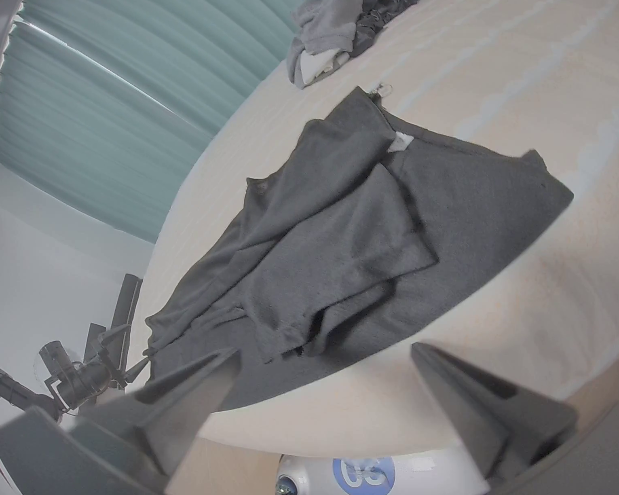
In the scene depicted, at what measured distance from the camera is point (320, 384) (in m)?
0.116

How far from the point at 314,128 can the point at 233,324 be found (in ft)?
0.714

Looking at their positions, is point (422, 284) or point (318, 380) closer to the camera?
point (422, 284)

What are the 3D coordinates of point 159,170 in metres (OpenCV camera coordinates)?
(-1.319, -0.665, 1.551)

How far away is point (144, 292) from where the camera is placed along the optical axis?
31.25 inches

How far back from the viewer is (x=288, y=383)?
129 millimetres

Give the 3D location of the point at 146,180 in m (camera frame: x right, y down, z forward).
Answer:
(-1.496, -0.605, 1.590)

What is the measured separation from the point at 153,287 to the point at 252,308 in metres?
0.728

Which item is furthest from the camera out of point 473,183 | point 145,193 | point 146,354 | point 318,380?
point 145,193

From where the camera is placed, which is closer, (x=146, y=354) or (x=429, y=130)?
(x=429, y=130)

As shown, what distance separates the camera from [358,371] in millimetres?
105

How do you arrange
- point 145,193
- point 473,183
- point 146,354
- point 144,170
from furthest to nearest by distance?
1. point 145,193
2. point 144,170
3. point 146,354
4. point 473,183

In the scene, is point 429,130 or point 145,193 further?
point 145,193

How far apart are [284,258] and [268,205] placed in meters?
0.075

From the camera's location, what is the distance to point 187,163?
157.3 centimetres

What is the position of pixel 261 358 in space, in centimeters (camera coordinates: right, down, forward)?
(-3.7, 8.5, 14.9)

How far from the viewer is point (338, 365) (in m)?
0.110

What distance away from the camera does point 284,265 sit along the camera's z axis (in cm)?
16.0

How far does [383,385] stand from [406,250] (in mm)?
71

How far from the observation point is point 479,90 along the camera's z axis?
0.107 meters

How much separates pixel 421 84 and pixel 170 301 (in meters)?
0.532

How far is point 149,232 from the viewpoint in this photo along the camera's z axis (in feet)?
6.902

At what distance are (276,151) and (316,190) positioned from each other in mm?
186
